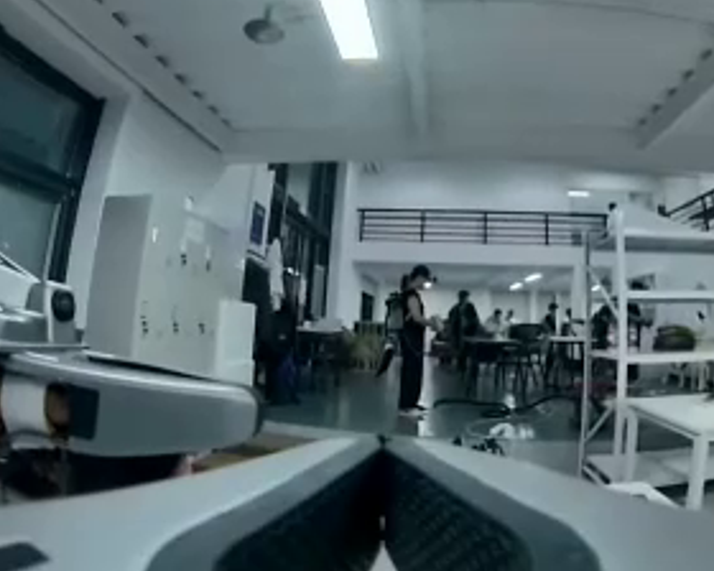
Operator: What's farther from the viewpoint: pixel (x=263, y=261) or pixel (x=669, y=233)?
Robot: pixel (x=263, y=261)
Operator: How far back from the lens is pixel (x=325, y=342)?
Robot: ~4.61 metres
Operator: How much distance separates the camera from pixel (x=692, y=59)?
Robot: ~1.65 metres
